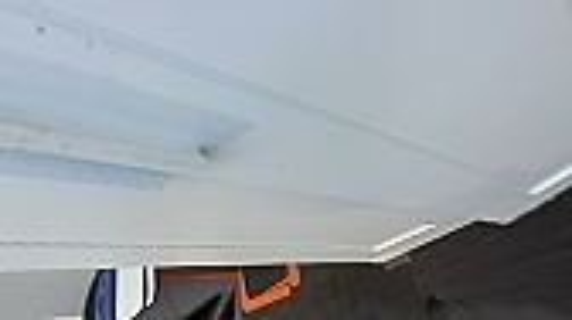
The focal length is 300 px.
Between the spot at pixel (x=485, y=257) and the spot at pixel (x=403, y=301), the one more in the foreground is the spot at pixel (x=485, y=257).
Between the spot at pixel (x=355, y=284) and the spot at pixel (x=420, y=294), the more distant from the lens is the spot at pixel (x=355, y=284).
The distance from the camera to the spot at pixel (x=226, y=277) exceeds that to the spot at pixel (x=352, y=304) by 536 millimeters.
The distance of the spot at pixel (x=447, y=250) from the spot at pixel (x=485, y=257) is about 97 millimeters.
Seen from the camera, the spot at pixel (x=447, y=250) lies at a depth of 866 millimeters.
